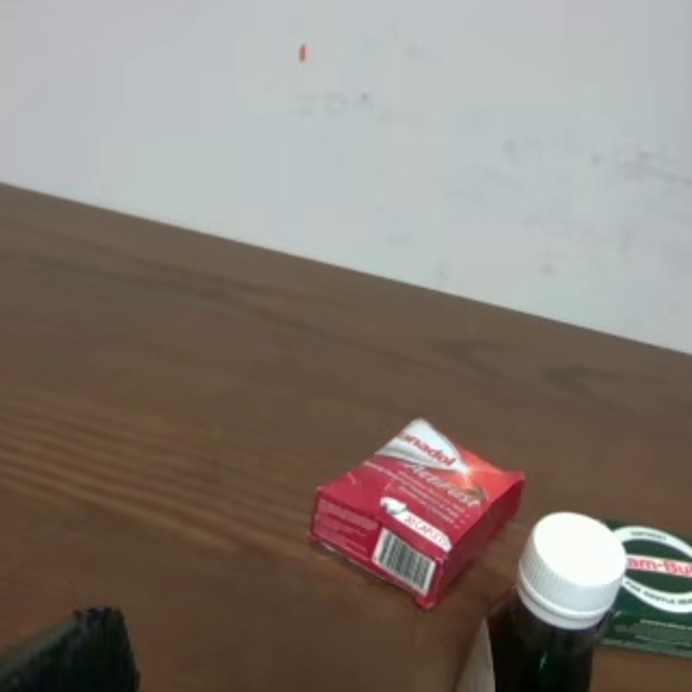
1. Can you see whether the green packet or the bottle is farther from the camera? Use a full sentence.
When the green packet and the bottle are compared by camera distance, the farther is the green packet.
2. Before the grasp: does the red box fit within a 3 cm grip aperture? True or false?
false
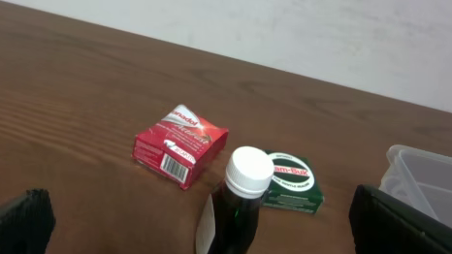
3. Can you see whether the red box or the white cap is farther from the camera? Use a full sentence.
When the red box and the white cap are compared by camera distance, the farther is the red box.
